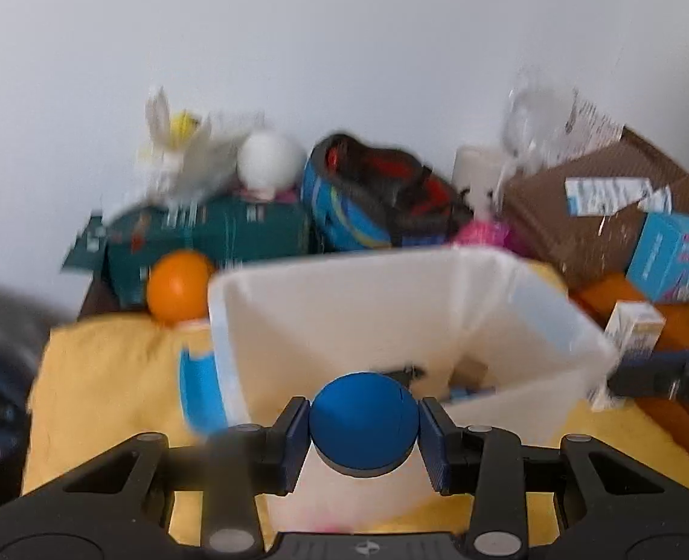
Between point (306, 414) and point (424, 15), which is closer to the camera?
point (306, 414)

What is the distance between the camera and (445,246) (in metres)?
0.604

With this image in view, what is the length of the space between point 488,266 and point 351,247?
9.39 inches

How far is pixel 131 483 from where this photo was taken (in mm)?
71

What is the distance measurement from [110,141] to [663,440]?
0.823 meters

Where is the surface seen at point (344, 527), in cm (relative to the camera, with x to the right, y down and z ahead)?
(-0.1, 17.7, 29.0)

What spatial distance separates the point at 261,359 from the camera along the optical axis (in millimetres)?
374

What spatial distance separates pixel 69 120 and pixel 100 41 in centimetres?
12.9

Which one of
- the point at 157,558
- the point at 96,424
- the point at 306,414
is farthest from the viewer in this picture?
the point at 96,424

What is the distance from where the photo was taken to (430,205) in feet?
2.265

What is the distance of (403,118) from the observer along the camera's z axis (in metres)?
0.688

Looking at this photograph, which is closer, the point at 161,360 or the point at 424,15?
the point at 161,360

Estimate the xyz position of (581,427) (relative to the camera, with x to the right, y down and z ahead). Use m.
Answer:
(0.236, 0.145, 0.388)

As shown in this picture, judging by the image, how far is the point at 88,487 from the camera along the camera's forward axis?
0.232 feet

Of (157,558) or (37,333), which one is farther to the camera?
(37,333)

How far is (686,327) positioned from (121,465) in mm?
530

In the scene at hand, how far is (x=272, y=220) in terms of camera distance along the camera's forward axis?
55.3 centimetres

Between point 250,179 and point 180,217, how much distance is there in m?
0.108

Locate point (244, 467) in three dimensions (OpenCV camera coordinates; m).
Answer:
(-0.020, 0.037, 0.082)

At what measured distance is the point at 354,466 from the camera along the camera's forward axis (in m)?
0.126

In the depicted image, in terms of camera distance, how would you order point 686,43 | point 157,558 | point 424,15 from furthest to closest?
1. point 686,43
2. point 424,15
3. point 157,558

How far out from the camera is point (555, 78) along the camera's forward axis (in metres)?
0.670

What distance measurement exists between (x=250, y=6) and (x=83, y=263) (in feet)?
1.375
